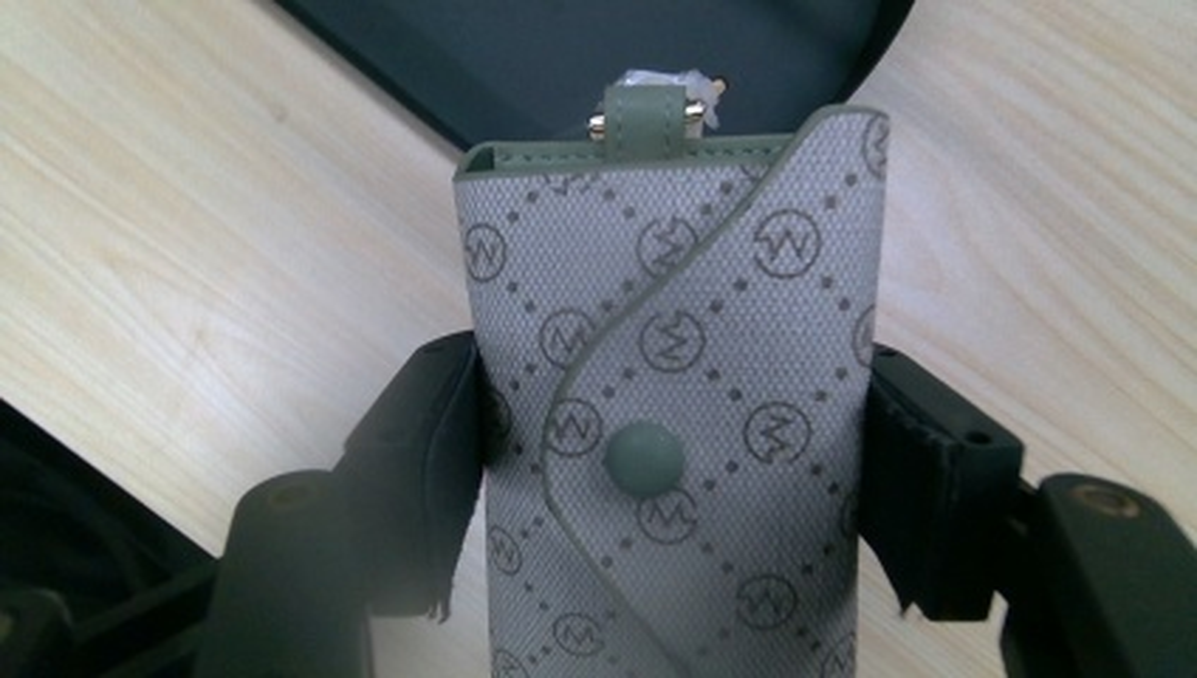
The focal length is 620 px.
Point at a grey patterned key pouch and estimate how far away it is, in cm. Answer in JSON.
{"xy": [670, 252], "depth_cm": 7.4}
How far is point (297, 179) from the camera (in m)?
0.20
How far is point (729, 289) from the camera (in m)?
0.07
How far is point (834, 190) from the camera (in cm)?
6.8
